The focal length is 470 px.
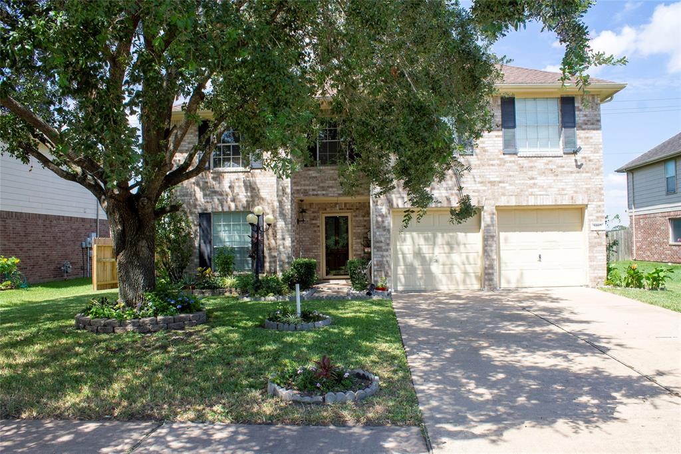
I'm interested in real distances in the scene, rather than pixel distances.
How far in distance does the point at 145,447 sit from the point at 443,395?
2888mm

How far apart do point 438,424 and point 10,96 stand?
284 inches

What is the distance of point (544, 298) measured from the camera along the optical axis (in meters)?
11.7

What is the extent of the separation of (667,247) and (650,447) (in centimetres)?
2069

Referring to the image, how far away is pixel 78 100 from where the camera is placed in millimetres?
6129

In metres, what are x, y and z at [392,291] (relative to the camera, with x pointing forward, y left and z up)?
(13.21, -1.47, -1.83)

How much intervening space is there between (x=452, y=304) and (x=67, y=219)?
15.7 meters

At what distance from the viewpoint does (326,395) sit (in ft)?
15.3

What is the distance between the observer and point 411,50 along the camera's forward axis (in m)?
7.46

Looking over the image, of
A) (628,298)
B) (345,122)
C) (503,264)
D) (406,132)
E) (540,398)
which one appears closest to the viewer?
(540,398)

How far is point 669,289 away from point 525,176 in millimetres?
4854

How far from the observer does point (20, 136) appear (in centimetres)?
870

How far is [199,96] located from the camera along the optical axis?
7.61 metres

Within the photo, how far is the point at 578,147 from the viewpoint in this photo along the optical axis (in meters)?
13.0

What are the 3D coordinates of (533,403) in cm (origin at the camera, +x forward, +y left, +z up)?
(465, -192, -174)

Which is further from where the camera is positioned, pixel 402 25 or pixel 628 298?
pixel 628 298

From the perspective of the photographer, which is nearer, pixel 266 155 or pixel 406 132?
pixel 406 132

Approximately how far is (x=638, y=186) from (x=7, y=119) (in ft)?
83.2

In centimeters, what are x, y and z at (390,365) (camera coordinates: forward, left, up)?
(592, -63, -175)

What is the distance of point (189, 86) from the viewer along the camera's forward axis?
748 centimetres

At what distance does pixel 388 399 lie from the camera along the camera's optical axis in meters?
4.74

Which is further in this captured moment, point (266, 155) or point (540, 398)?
point (266, 155)

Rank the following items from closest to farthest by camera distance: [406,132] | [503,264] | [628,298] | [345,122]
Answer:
1. [406,132]
2. [345,122]
3. [628,298]
4. [503,264]
